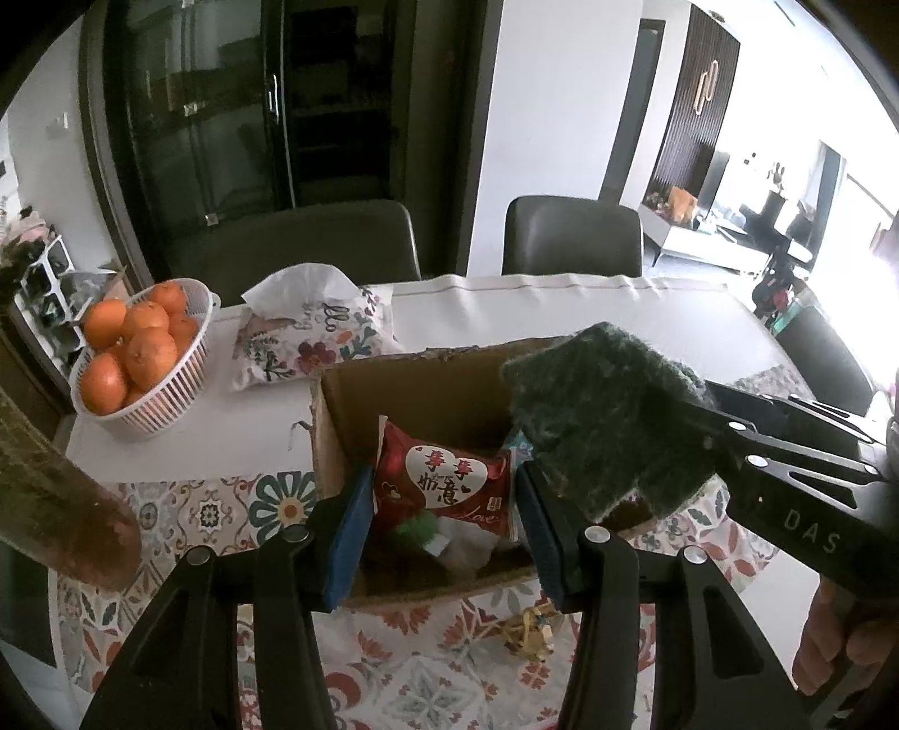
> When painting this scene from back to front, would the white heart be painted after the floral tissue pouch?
Yes
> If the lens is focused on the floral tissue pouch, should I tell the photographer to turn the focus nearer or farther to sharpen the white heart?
Nearer
